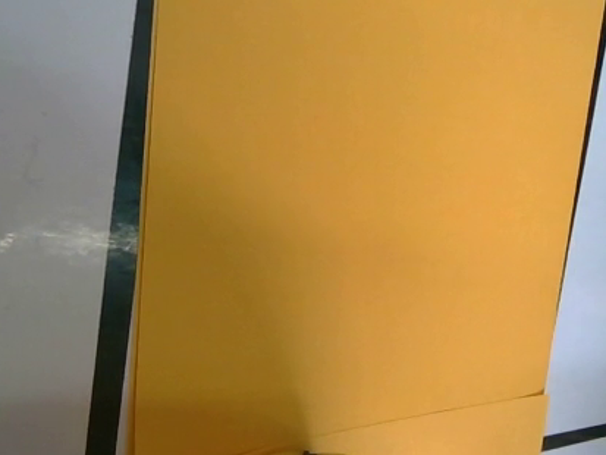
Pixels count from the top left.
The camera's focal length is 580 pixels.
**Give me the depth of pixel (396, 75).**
95 millimetres

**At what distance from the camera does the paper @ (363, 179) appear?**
94 millimetres

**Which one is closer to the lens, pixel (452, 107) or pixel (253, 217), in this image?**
Pixel (253, 217)

